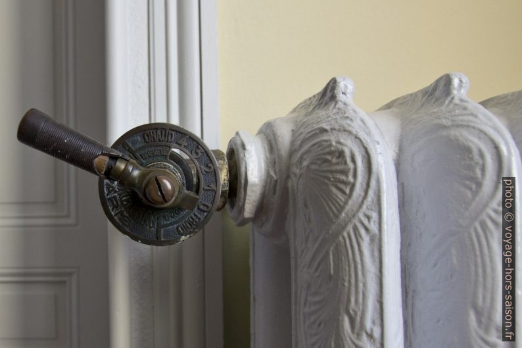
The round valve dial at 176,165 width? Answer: ~7.6 cm
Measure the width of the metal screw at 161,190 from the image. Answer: ~2.0 cm
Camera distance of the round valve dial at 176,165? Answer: ~45.5 cm
